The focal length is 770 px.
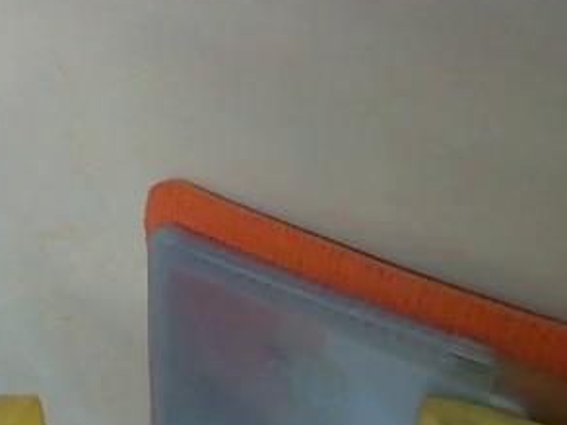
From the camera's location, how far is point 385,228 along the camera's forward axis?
9.8cm

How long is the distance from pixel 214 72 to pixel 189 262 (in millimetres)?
31

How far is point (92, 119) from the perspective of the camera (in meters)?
0.121

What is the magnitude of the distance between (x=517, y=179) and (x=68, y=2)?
2.76 inches

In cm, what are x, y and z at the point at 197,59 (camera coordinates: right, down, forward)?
(-1.2, -2.1, 10.3)

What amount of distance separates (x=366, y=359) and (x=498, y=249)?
2.5 cm

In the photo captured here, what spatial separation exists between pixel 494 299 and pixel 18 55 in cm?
8.5

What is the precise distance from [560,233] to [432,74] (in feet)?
0.072

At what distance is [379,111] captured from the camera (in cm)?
9.1

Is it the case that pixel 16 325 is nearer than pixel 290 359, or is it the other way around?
pixel 290 359

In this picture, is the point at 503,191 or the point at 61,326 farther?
the point at 61,326

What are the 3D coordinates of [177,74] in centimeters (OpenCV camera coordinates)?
(-1.5, -2.0, 10.6)

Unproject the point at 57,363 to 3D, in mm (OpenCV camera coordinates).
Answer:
(-48, 32, 162)

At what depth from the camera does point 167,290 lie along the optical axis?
0.124 metres

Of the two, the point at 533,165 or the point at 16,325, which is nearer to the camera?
the point at 533,165

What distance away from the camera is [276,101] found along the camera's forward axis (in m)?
0.099

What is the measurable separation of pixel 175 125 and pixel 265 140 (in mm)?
16

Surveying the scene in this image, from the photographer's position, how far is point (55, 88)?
0.404 ft

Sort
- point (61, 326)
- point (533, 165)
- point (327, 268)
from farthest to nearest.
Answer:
1. point (61, 326)
2. point (327, 268)
3. point (533, 165)

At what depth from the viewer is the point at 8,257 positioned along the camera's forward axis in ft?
0.507

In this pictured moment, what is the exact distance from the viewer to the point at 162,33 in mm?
105

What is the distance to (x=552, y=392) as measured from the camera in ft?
0.300

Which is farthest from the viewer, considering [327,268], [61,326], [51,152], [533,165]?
[61,326]
